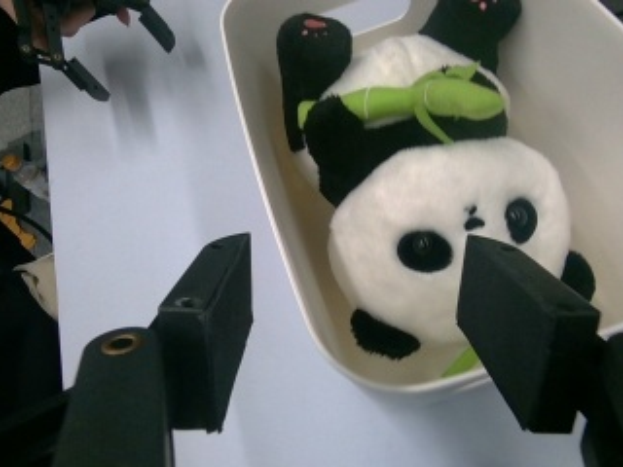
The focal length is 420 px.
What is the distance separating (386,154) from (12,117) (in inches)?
70.30

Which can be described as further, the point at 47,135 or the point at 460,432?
the point at 47,135

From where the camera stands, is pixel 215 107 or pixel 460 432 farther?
pixel 215 107

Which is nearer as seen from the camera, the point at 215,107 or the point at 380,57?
the point at 380,57

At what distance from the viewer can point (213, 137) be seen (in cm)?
41.1

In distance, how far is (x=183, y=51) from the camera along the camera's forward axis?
0.48 metres

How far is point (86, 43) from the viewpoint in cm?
52.1

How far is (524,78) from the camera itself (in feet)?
0.93

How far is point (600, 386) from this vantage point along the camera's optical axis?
0.07 metres

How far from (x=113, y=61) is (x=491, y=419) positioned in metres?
0.52

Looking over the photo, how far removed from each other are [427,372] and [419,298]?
0.04 m

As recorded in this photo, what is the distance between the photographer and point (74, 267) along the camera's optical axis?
370 mm

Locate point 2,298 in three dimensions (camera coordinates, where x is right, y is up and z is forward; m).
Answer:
(-0.330, -0.070, 0.452)

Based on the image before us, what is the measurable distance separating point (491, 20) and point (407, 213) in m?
0.15

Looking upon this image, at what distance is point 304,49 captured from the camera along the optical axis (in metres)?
0.26

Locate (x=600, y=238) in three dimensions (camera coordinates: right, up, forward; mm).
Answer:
(172, -3, 248)

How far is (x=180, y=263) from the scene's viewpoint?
0.35 meters

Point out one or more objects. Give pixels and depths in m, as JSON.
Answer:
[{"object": "bin", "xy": [622, 125], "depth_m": 0.222}]
